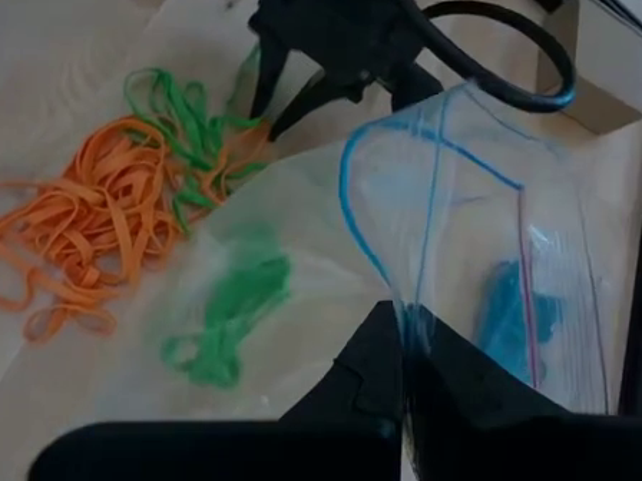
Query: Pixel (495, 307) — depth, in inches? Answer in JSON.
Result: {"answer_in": 15.2}
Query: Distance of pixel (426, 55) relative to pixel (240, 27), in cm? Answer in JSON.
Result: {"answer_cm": 17.4}
